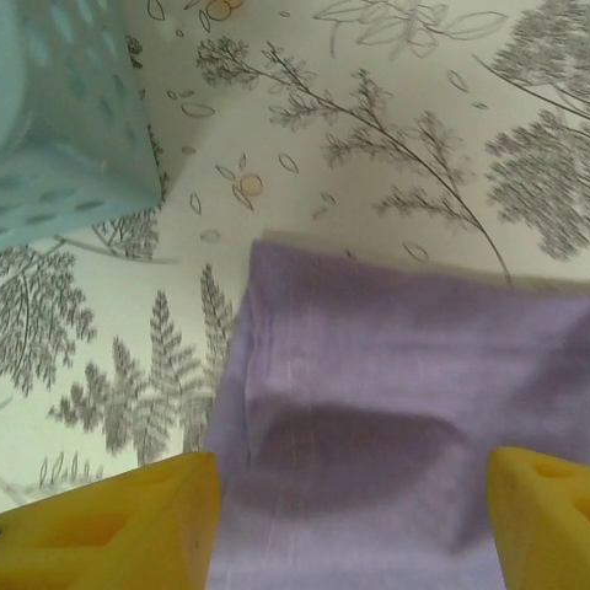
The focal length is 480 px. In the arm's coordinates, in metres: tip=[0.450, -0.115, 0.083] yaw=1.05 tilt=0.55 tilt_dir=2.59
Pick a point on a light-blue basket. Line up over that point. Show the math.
Light-blue basket: pixel (48, 146)
Going straight down, the gripper lands at: (347, 420)
Gap right in the image ≈ -0.058 m
Gap up in the image ≈ 0.063 m
Image right, in the arm's axes = (cos(yaw), sin(yaw)) = (cos(1.05), sin(1.05)) = (0.498, 0.867)
Image up, in the arm's axes = (-sin(yaw), cos(yaw)) = (-0.867, 0.498)
Move = gap right · image right + gap up · image up = -0.058 · (0.498, 0.867) + 0.063 · (-0.867, 0.498) = (-0.084, -0.019) m
New position = tip + move = (0.450, -0.115) + (-0.084, -0.019) = (0.366, -0.134) m
Length of the move = √((-0.084)² + (-0.019)²) = 0.086 m
Already lined up (within 0.02 m)? 0.086 ≥ 0.02, so no
